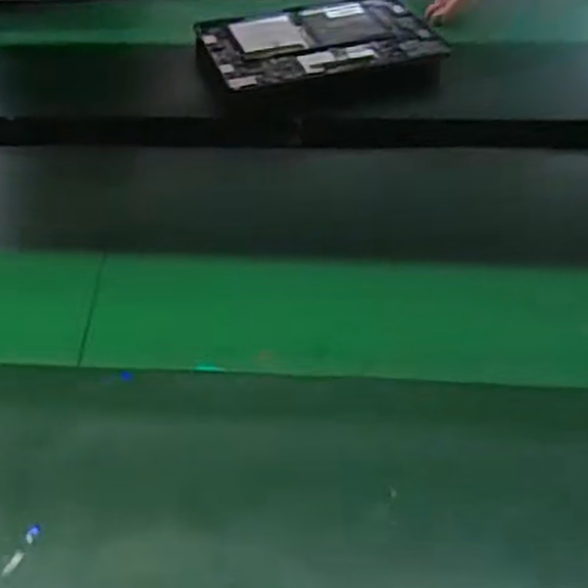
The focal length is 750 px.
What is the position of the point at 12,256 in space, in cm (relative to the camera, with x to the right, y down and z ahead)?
(-25.2, -3.3, 64.8)

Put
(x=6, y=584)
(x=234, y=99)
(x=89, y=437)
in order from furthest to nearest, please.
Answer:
(x=234, y=99) → (x=89, y=437) → (x=6, y=584)

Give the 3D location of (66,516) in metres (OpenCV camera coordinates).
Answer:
(-0.149, 0.146, 0.473)

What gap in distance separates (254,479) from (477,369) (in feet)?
0.637

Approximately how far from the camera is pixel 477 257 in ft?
3.785

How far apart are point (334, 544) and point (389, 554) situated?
1.34 inches

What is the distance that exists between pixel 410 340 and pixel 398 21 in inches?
19.01

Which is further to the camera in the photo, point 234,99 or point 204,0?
point 204,0

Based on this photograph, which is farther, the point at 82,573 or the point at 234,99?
the point at 234,99

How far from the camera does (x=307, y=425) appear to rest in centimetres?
52.7

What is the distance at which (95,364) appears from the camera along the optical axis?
1.822 ft

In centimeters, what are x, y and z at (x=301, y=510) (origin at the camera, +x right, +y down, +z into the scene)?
(0.4, 14.3, 49.4)

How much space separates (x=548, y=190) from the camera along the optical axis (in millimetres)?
1101

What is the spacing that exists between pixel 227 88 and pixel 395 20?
24.6 cm

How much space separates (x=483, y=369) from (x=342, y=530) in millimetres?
178

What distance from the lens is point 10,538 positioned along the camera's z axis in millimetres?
460

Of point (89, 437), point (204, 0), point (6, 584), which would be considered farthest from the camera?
point (204, 0)

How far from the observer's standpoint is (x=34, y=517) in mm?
469

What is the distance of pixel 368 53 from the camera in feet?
2.831

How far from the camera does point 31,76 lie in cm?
103.1

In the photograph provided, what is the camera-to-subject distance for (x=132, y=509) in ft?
1.586

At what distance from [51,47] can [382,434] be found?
781 millimetres
